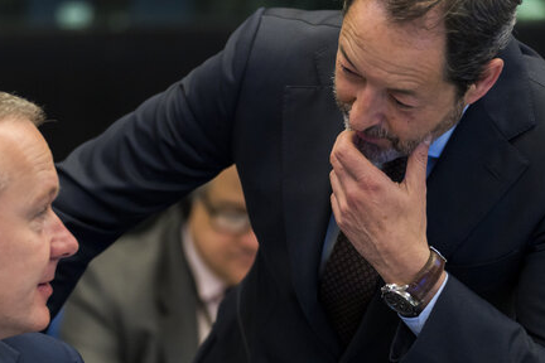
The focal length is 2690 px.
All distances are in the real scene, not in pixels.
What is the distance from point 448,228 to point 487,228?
0.06m

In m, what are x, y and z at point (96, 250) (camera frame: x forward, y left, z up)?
(4.46, 0.29, -0.11)

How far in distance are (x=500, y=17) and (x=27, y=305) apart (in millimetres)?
764

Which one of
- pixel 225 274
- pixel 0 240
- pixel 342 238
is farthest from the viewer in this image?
pixel 225 274

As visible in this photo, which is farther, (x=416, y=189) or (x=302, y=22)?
(x=302, y=22)

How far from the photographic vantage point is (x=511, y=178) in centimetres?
387

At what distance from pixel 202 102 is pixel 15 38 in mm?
5077

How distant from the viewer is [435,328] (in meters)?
3.65

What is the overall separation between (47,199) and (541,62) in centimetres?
98

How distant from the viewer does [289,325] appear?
4.19 metres

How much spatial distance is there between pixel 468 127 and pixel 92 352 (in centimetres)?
326

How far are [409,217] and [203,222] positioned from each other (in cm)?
359

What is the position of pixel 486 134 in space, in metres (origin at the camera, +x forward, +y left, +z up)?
(3.92, -0.31, 0.07)

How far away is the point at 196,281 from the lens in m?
7.31

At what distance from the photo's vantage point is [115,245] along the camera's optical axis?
24.8 feet

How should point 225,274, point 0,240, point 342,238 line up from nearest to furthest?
point 0,240 → point 342,238 → point 225,274

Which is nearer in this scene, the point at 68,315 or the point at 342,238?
the point at 342,238

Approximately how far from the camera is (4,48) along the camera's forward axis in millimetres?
9256

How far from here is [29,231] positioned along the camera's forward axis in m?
3.50

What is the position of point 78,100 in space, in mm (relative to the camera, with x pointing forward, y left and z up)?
(9348, 674, 283)

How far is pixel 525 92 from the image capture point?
396 cm

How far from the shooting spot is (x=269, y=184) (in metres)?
4.19

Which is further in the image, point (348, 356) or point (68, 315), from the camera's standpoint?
point (68, 315)
